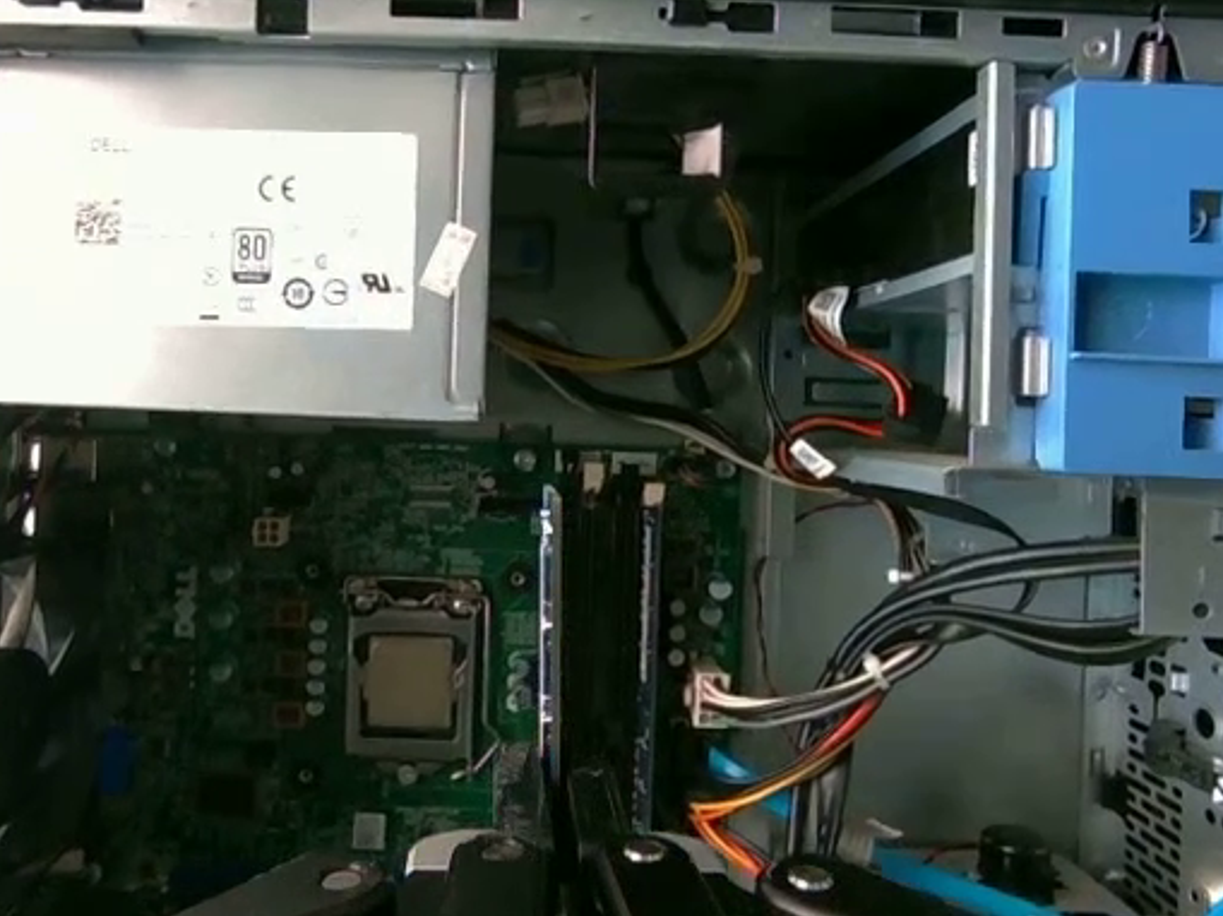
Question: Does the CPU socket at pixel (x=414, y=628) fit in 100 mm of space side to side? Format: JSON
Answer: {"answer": true}

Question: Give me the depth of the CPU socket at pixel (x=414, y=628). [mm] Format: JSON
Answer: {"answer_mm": 343}

